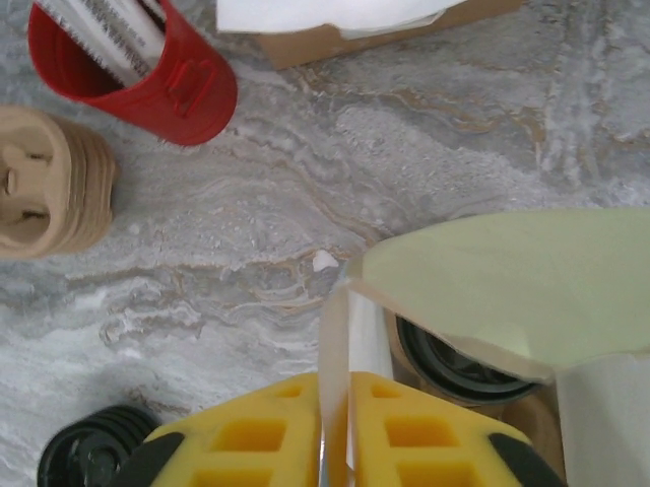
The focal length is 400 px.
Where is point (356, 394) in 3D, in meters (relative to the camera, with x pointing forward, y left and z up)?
(0.078, -0.005, -0.029)

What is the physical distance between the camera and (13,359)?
389 mm

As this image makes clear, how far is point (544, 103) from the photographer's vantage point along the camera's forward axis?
31.2 cm

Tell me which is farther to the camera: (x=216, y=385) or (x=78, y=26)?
(x=216, y=385)

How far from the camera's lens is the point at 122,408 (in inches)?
13.89

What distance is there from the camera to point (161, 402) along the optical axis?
1.197 ft

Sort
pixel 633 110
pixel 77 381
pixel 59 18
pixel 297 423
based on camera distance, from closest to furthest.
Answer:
pixel 297 423, pixel 59 18, pixel 633 110, pixel 77 381

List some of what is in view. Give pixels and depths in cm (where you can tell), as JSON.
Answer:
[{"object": "tan cup carrier", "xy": [46, 183], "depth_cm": 27.4}, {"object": "lid", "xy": [457, 363]}]

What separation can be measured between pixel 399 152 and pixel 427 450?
29.5 cm

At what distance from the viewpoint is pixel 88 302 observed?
1.233 feet

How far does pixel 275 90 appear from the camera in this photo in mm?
346

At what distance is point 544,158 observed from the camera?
31.2 centimetres

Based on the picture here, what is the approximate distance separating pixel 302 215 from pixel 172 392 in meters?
0.202

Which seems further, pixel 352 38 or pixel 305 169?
pixel 305 169

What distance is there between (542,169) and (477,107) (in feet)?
0.235

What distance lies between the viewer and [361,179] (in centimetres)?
33.5

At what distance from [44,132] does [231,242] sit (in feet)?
0.515

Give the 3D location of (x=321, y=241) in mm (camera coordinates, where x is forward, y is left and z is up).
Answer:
(341, 7, 2)
